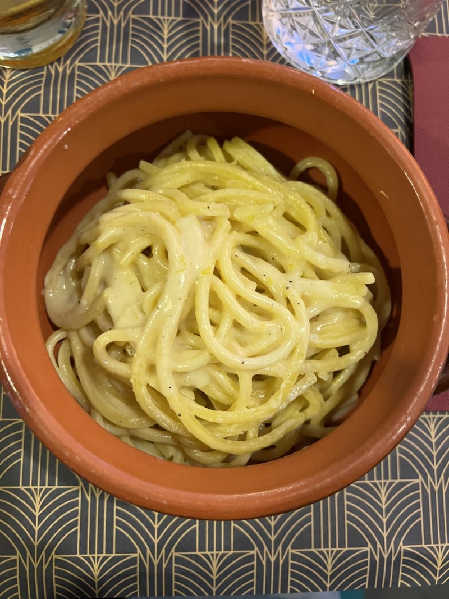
In camera coordinates, the spot at (408, 474) has a depth of 34.6 cm.
Straight-line distance, the spot at (408, 474) to the spaghetti @ (215, 306): 11.3 cm.
Relative to the camera, the spaghetti @ (215, 306) sits at a depth of 31.4 cm.
From the viewpoint of this photo, the spot at (287, 261) is 31.3 cm away.
